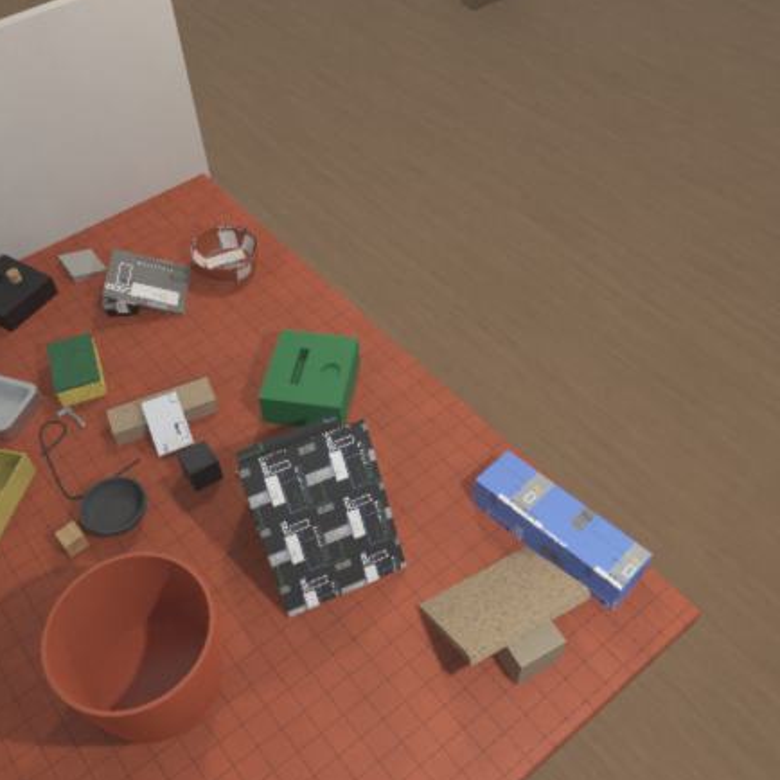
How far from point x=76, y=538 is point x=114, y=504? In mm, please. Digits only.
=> 67
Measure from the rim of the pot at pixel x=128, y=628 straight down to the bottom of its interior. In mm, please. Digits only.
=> 119
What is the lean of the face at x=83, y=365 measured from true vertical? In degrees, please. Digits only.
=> 90
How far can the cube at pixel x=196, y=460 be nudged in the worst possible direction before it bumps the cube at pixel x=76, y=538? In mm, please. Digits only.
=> 138
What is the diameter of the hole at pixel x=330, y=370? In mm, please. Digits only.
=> 26
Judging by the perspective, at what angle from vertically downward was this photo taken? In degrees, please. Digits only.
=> 40
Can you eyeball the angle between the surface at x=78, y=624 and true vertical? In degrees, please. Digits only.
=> 6
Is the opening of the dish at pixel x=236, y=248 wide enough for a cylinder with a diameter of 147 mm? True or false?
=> false
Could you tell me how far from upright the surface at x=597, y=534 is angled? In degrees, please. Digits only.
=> 90
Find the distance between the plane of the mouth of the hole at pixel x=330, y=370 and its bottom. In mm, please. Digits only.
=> 5
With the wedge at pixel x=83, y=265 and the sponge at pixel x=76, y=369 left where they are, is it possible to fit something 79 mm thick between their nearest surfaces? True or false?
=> true
